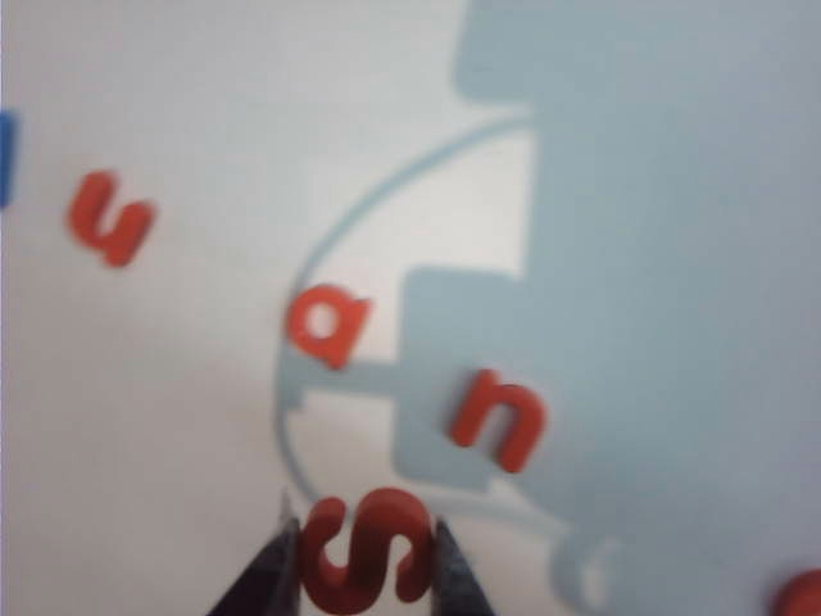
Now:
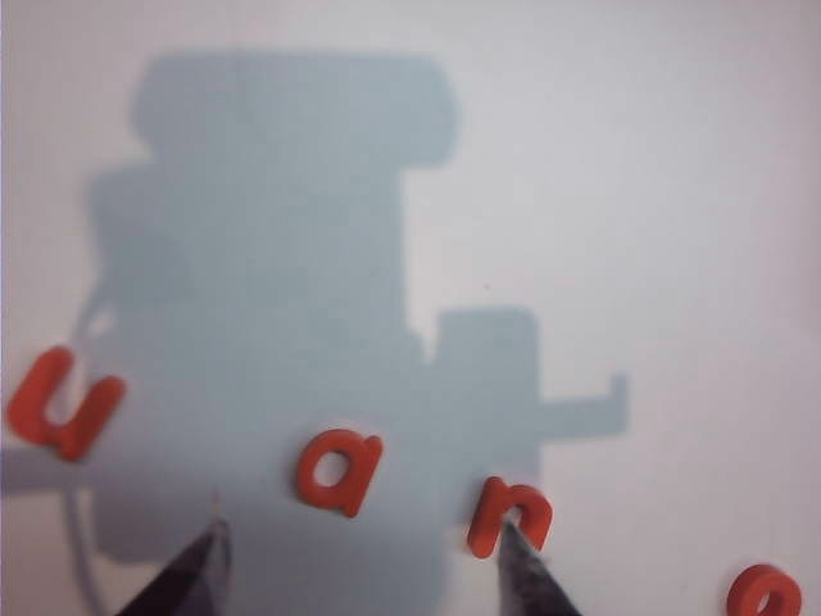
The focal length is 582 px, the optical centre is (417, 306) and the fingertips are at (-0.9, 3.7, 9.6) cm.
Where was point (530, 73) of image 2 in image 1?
out of view
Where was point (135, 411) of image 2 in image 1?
[161, 235]
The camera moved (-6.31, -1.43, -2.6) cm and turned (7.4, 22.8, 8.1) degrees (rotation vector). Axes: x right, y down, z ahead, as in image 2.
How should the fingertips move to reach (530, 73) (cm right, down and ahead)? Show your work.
Same point in image 1: out of view, so can't triangulate
Estimated depth ≈ 17.3 cm
Right of the camera = (x - centre x) · depth / focal length = (530 - 417) · 17.3 / 582 = 3.4 cm
Down from the camera = (y - centre y) · depth / focal length = (73 - 306) · 17.3 / 582 = -6.9 cm
From the fingertips = (right, down, depth) - fingertips = (3.4, -6.9, 17.3) - (-0.9, 3.7, 9.6) = (4.3, -10.6, 7.7) cm
If I closed now, would that point be between the fingertips? no
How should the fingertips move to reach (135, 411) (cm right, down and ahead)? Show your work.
Same point in image 1: (161, 235)
Lens distortion: small
Without the rotation = (161, 235) rotated by (-7.4, -22.8, -8.1) degrees = (-200, 369)
Shift in x = -200 - 135 = -335 px
Pixels from centre = -200 - 417 = -617 px
Depth = (focal length · move right - pixels from centre · move ahead) / shift = (582 · (-6.31) - (-617) · (-2.6)) / (-335) = (-3672.42 - 1604.2) / (-335) = -5276.62 / (-335) = 15.8 cm
Right of the camera = (x - centre x) · depth / focal length = (135 - 417) · 15.8 / 582 = -7.7 cm
Down from the camera = (y - centre y) · depth / focal length = (411 - 306) · 15.8 / 582 = 2.9 cm
From the fingertips = (right, down, depth) - fingertips = (-7.7, 2.9, 15.8) - (-0.9, 3.7, 9.6) = (-6.8, -0.8, 6.2) cm
If I closed now, would that point be between the fingertips? no
